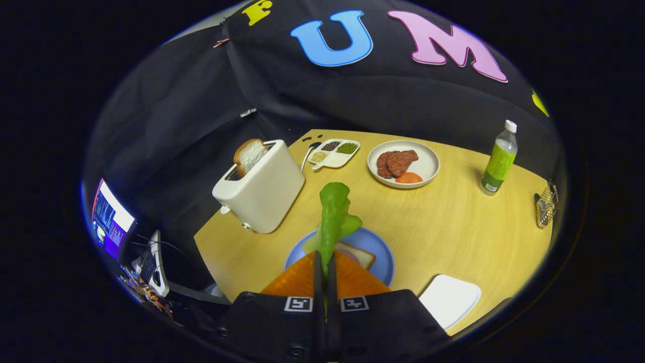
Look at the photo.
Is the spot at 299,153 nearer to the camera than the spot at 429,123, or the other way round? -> The spot at 429,123.
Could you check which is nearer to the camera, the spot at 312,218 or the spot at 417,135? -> The spot at 312,218.
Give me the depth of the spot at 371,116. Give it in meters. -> 0.587m.
